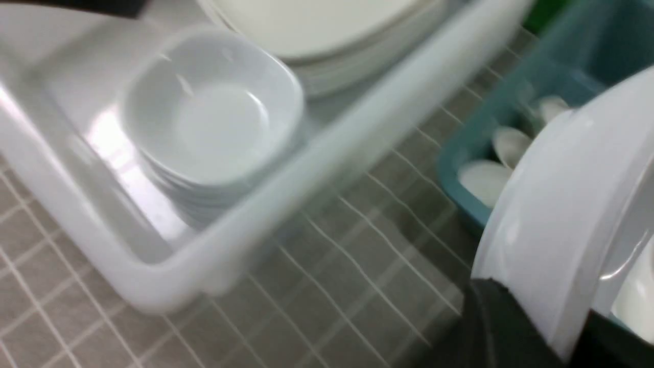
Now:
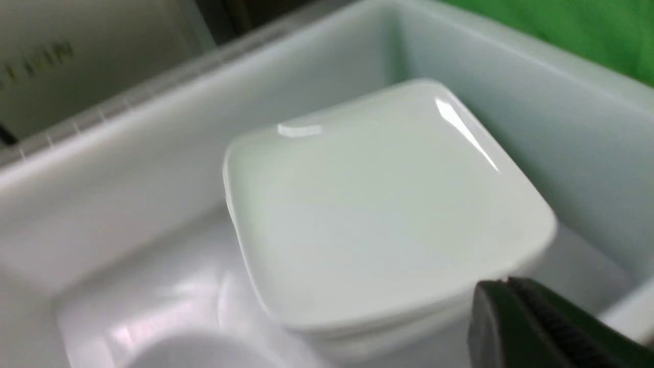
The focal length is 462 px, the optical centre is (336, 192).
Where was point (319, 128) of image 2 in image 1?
out of view
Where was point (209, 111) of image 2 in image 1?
out of view
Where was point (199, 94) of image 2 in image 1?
out of view
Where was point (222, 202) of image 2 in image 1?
out of view
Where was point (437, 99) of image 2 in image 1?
out of view
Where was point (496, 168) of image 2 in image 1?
out of view
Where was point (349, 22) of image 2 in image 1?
out of view
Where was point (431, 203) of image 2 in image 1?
out of view
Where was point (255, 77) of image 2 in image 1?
out of view
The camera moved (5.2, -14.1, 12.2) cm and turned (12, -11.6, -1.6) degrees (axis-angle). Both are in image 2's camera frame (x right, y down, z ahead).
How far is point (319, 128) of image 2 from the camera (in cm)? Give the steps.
In image 1: out of view, so can't triangulate
Estimated depth ~ 45.7 cm
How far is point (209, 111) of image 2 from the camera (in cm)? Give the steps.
In image 1: out of view, so can't triangulate
Estimated depth ~ 45.3 cm
